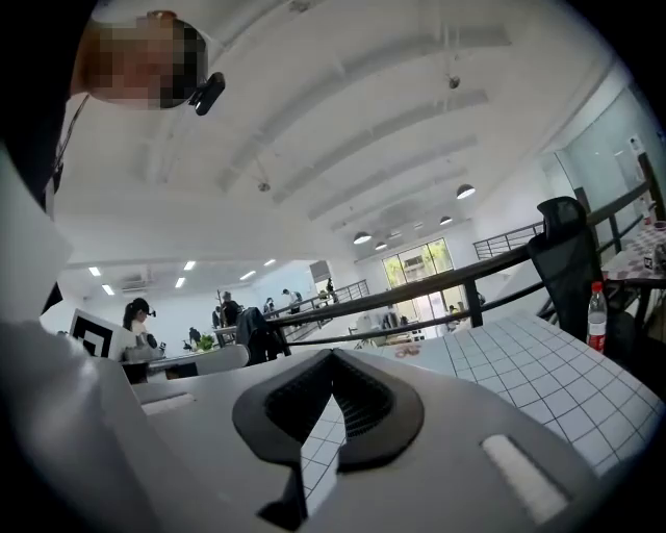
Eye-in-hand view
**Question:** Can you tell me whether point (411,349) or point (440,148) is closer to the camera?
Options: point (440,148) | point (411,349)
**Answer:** point (411,349)

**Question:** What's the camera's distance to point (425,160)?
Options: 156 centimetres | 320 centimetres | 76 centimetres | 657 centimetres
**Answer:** 320 centimetres

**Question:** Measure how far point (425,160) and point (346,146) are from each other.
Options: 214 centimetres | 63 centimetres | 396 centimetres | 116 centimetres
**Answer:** 214 centimetres

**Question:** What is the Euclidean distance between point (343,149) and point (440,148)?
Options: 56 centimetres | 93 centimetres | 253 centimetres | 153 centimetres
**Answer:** 253 centimetres

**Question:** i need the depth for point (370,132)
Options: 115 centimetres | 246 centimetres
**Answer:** 246 centimetres

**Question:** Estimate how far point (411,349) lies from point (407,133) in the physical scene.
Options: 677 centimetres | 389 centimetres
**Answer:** 389 centimetres

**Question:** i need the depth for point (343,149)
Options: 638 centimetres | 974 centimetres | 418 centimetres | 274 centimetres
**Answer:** 274 centimetres

